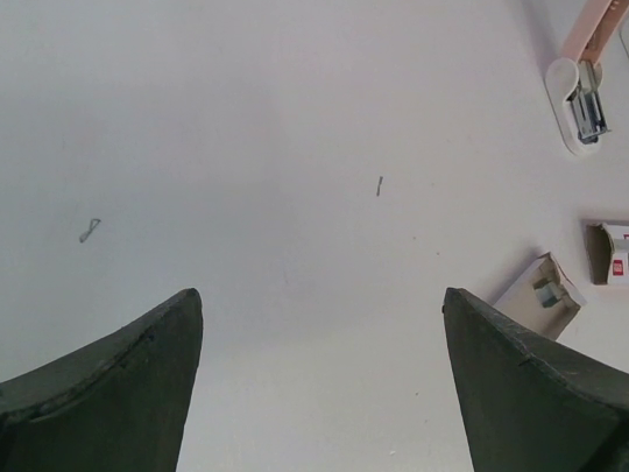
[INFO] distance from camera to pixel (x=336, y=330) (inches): 9.6
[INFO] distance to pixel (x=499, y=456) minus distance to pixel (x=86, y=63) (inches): -5.3
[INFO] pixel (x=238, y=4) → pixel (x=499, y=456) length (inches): 10.0
